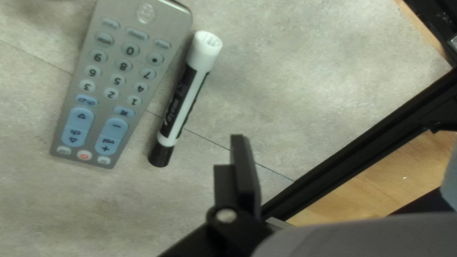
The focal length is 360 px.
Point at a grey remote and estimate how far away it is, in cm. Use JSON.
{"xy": [139, 23], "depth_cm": 18.9}
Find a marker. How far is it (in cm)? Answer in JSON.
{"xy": [206, 45], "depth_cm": 21.6}
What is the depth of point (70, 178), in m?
0.319
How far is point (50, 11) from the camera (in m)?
0.210
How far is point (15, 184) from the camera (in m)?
0.319
